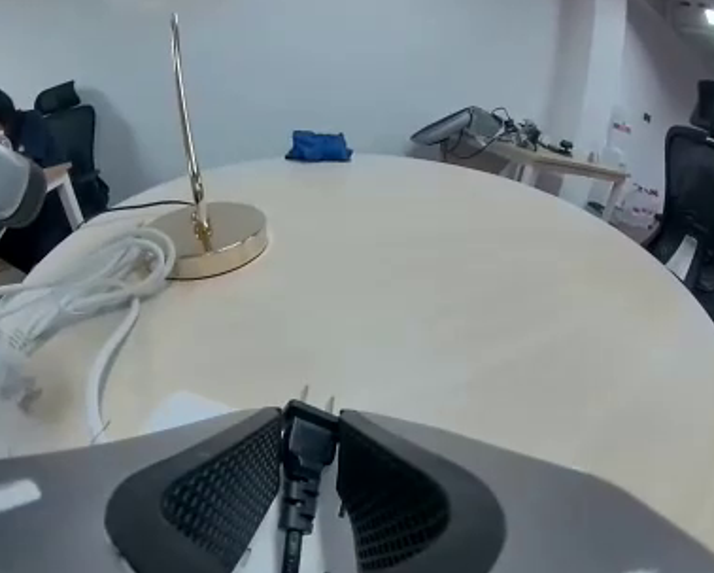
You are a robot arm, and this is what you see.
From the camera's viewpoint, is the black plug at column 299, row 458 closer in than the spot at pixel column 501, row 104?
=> yes
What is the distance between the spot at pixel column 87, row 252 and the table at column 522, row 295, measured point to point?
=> 495 mm
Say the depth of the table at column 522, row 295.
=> 268 mm
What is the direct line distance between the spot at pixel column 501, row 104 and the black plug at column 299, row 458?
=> 2446 mm
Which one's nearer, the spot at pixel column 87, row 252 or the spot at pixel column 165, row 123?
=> the spot at pixel column 87, row 252
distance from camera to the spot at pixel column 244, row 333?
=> 200 mm
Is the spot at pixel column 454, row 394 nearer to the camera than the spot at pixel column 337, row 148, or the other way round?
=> the spot at pixel column 454, row 394
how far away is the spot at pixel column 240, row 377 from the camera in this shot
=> 170 mm
